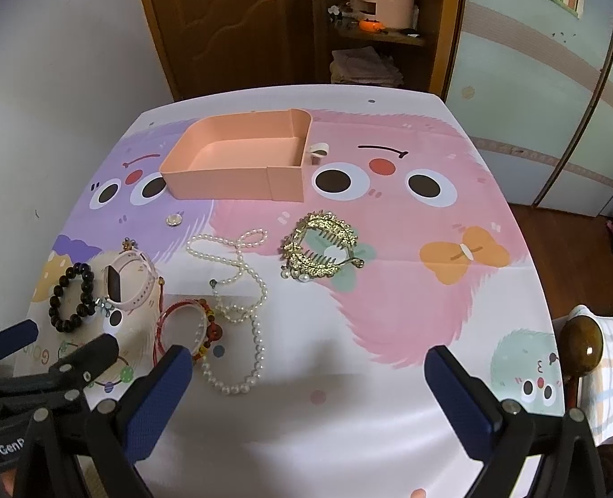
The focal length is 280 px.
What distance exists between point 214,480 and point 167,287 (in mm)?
183

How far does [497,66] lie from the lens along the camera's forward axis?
1.976ft

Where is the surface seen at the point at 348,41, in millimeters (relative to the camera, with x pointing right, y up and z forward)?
(207, 1064, 1096)

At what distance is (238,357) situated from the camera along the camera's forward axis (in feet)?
0.675

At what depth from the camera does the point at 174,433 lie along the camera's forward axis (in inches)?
6.56

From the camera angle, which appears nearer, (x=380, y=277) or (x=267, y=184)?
(x=380, y=277)

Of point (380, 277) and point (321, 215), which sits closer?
point (380, 277)

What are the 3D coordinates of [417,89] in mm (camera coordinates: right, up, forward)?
(402, 596, 833)

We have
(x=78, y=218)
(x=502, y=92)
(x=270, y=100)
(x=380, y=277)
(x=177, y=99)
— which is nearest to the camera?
(x=380, y=277)

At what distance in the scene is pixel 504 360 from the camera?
7.21 inches

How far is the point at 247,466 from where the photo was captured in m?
0.153

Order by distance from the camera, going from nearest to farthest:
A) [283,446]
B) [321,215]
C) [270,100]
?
1. [283,446]
2. [321,215]
3. [270,100]

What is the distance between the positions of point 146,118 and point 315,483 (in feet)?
2.225

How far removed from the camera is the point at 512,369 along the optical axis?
0.578ft

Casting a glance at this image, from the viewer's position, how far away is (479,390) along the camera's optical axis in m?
0.068

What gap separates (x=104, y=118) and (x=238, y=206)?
1.066m

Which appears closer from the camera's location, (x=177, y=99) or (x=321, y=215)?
(x=321, y=215)

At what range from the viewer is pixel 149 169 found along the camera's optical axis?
0.367 meters

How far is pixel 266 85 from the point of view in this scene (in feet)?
4.450

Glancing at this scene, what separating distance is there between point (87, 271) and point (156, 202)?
0.422 feet

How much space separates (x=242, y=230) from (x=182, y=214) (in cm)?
8.6

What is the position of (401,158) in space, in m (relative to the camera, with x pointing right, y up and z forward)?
(0.127, 0.123, 0.341)

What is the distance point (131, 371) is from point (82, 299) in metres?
0.113
